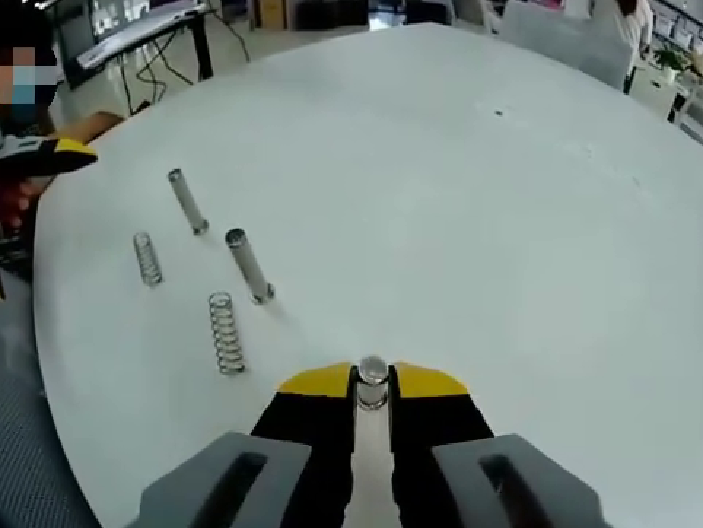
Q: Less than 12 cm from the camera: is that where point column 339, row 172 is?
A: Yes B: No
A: B
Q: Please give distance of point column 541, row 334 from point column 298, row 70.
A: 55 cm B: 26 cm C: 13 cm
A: A
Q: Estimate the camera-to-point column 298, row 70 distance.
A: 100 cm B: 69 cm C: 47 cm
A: C
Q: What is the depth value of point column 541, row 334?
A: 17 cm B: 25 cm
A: A
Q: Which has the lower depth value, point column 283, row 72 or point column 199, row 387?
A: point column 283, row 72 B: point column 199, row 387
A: B
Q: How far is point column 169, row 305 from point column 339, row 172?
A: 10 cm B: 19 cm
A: B
